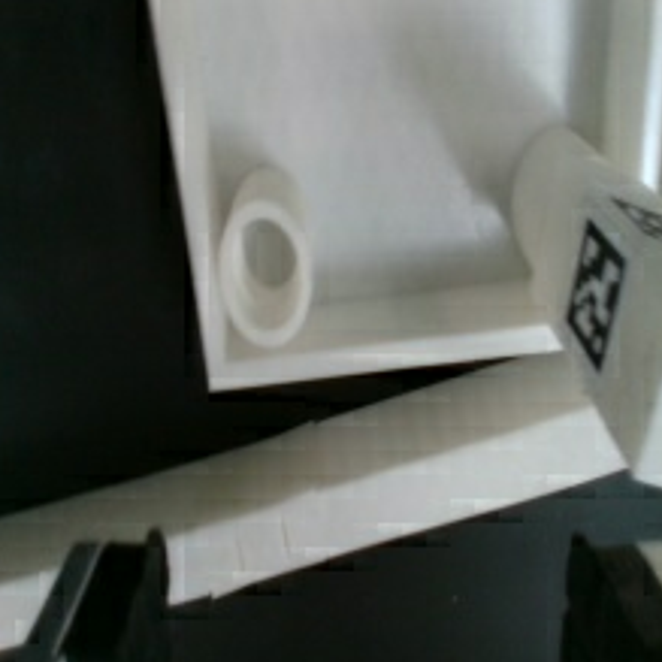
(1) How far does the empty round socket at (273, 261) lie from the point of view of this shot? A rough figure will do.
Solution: 19 centimeters.
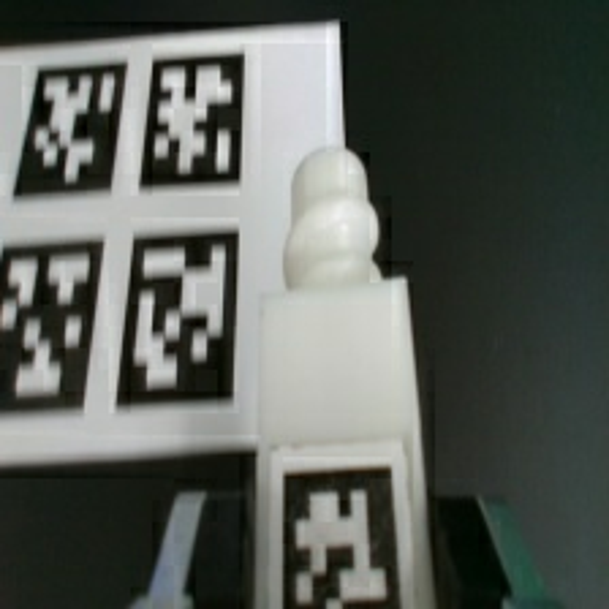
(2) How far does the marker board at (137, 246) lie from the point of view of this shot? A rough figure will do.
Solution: 19 centimeters.
